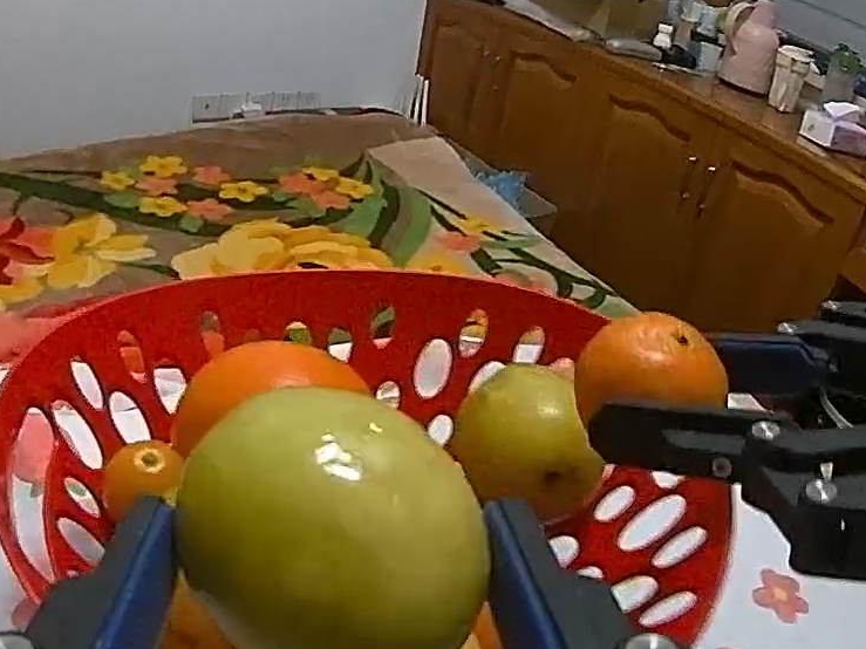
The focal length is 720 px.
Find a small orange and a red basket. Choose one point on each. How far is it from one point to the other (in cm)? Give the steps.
Small orange: pixel (245, 369), depth ≈ 25.8 cm
Red basket: pixel (421, 337), depth ≈ 33.4 cm
Offset across the image ≈ 7.3 cm
Depth offset = 33.4 - 25.8 = 7.6 cm
Total distance = √(offset across the image² + depth offset²) = √(7.3² + 7.6²) = 10.5 cm
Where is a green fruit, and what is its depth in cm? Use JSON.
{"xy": [329, 533], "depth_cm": 9.9}
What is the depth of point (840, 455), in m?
0.128
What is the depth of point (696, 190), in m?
1.446
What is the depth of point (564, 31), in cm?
170.8
